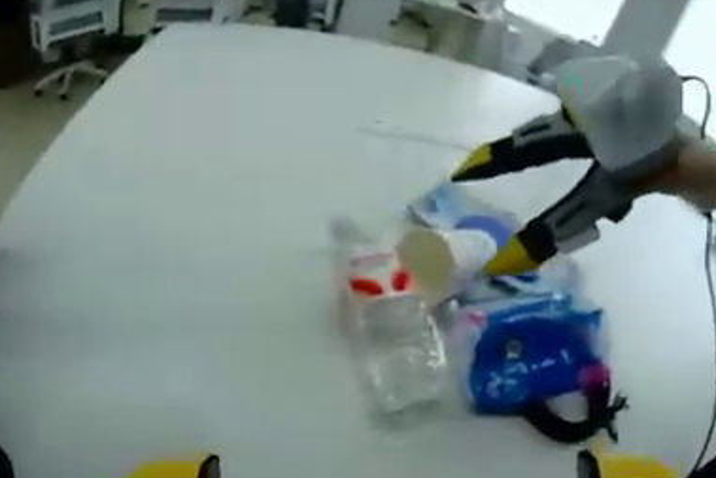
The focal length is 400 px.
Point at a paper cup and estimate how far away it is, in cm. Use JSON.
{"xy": [444, 261], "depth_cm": 31.2}
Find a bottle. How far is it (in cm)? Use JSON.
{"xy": [393, 333], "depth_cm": 28.0}
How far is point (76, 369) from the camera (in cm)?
22.3
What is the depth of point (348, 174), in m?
0.469
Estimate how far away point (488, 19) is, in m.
2.641
